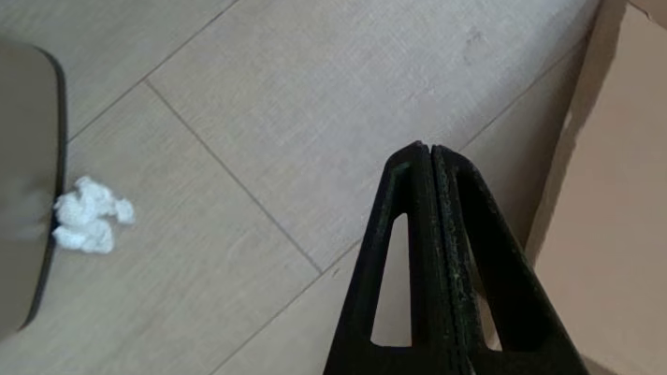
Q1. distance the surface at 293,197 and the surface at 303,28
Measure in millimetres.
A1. about 132 mm

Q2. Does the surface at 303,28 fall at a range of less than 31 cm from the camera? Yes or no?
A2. no

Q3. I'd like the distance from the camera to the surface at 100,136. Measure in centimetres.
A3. about 46.4 cm

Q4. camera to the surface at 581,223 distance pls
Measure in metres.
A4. about 0.404 m

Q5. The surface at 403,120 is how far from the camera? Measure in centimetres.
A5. about 49.2 cm

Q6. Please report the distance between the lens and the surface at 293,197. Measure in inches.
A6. about 19.1 in

